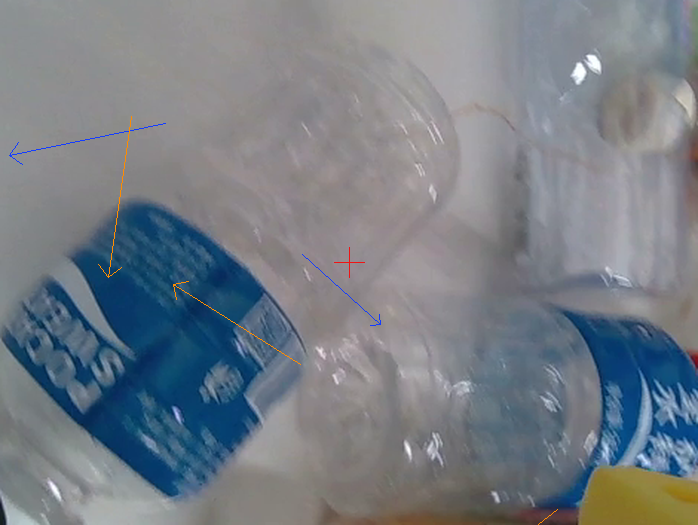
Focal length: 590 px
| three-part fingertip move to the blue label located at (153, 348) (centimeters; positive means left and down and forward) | [2.8, -0.7, 3.3] |
